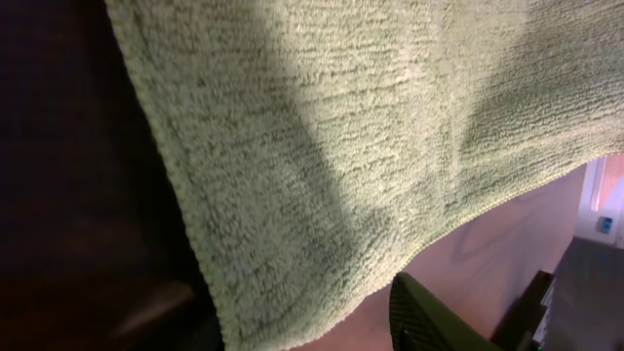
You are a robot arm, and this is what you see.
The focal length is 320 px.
<question>Is the surface at (x=472, y=21) set back farther from the camera than the surface at (x=224, y=224)?</question>
<answer>Yes.</answer>
<question>Give me the depth of the surface at (x=138, y=54). Measure in centimetres. Roughly is fine. Answer in a sentence.</question>
<answer>Its depth is about 6 cm.</answer>
<question>How far from the camera would you say the surface at (x=491, y=53) is in centimetres? Roughly is fine. Tell me briefly.</question>
<answer>Around 17 cm.</answer>
<question>Can you tell me whether the surface at (x=430, y=333) or the surface at (x=426, y=108) is closer to the camera? Answer in a sentence.</question>
<answer>I'd say the surface at (x=430, y=333).</answer>
<question>Give the depth of the surface at (x=439, y=314) relative to the camera. Measure in centimetres. Roughly is fine. Tell me briefly.</question>
<answer>Around 7 cm.</answer>
<question>Estimate how far the surface at (x=224, y=224) lies from the surface at (x=426, y=108) in the physical scene. Measure in centimetres. Roughly is fine. Tell me briefly.</question>
<answer>About 10 cm.</answer>
<question>Estimate the distance that separates the surface at (x=430, y=333) and the surface at (x=472, y=21). Measure in centimetres. Roughly is fine. Answer in a sentence.</question>
<answer>It comes to 15 cm.</answer>
